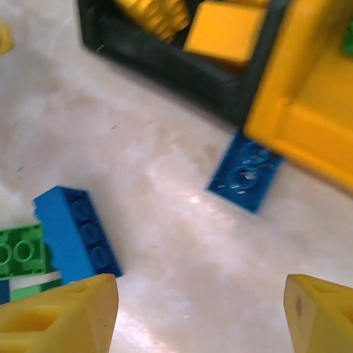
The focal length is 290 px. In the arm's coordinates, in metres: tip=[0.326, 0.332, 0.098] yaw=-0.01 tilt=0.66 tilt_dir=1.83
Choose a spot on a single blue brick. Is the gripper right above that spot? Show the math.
Single blue brick: at (247, 179)
Going straight down, the gripper lands at: (229, 262)
Error right in the picture: about 0.014 m
Error up in the picture: about 0.047 m
Picture right, in the arm's axes = (cos(yaw), sin(yaw)) = (cos(-0.01), sin(-0.01)) = (1.000, -0.010)
Picture up, in the arm's axes = (-sin(yaw), cos(yaw)) = (0.010, 1.000)
Move = error right * picture right + error up * picture up = 0.014 * (1.000, -0.010) + 0.047 * (0.010, 1.000) = (0.014, 0.047) m
Goal = tip + move = (0.326, 0.332) + (0.014, 0.047) = (0.340, 0.379) m
Length of the move = sqrt(0.014^2 + 0.047^2) = 0.049 m
Lined up (within 0.02 m)? 0.049 >= 0.02, so no
